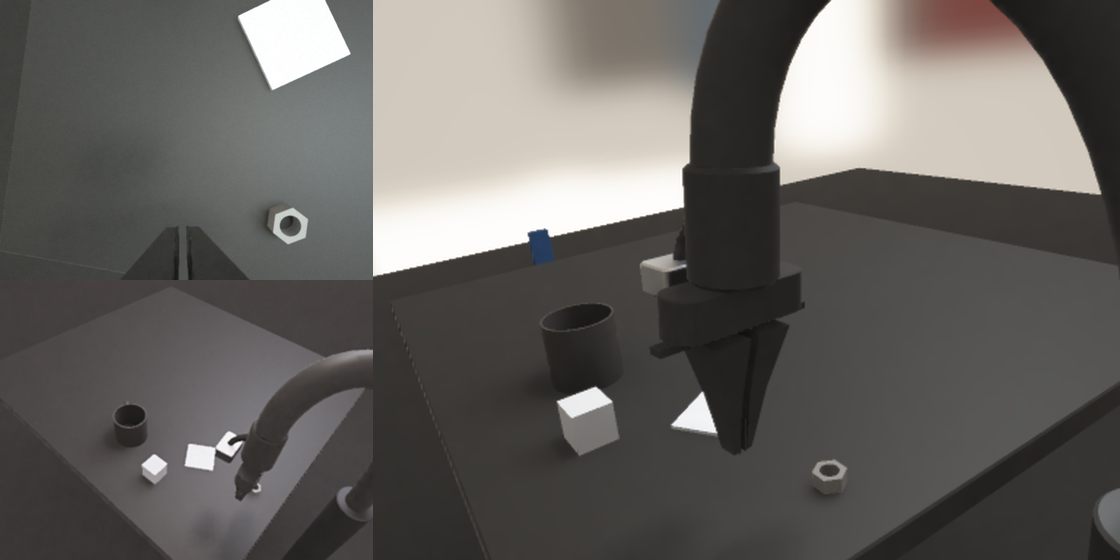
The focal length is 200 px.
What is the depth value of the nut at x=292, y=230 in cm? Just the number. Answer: 17.0
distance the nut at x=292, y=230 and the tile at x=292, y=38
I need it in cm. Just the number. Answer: 16.1
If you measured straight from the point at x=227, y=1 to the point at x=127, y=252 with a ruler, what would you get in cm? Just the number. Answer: 24.1
